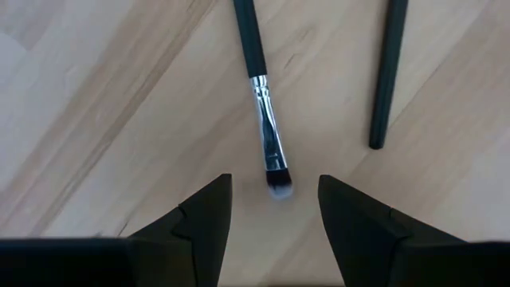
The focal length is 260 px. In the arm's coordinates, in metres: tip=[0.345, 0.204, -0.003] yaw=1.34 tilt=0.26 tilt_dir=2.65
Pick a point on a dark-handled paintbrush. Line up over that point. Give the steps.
Dark-handled paintbrush: pixel (276, 171)
Spot straight below the gripper: (276, 181)
Error right in the picture: about 0.000 m
Error up in the picture: about 0.005 m
Picture right, in the arm's axes = (cos(yaw), sin(yaw)) = (cos(1.34), sin(1.34)) = (0.229, 0.973)
Picture up, in the arm's axes = (-sin(yaw), cos(yaw)) = (-0.973, 0.229)
Move = error right * picture right + error up * picture up = 0.000 * (0.229, 0.973) + 0.005 * (-0.973, 0.229) = (-0.005, 0.001) m
Goal = tip + move = (0.345, 0.204) + (-0.005, 0.001) = (0.340, 0.205) m
Distance to move = sqrt((-0.005)^2 + 0.001^2) = 0.005 m
Already lined up (within 0.02 m)? 0.005 < 0.02, so yes
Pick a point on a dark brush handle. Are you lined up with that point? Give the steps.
Dark brush handle: pixel (256, 53)
Spot straight below the gripper: (276, 181)
Error right in the picture: about -0.010 m
Error up in the picture: about 0.055 m
Picture right, in the arm's axes = (cos(yaw), sin(yaw)) = (cos(1.34), sin(1.34)) = (0.229, 0.973)
Picture up, in the arm's axes = (-sin(yaw), cos(yaw)) = (-0.973, 0.229)
Move = error right * picture right + error up * picture up = -0.010 * (0.229, 0.973) + 0.055 * (-0.973, 0.229) = (-0.056, 0.003) m
Goal = tip + move = (0.345, 0.204) + (-0.056, 0.003) = (0.289, 0.207) m
Distance to move = sqrt((-0.056)^2 + 0.003^2) = 0.056 m
Lined up (within 0.02 m)? 0.056 >= 0.02, so no
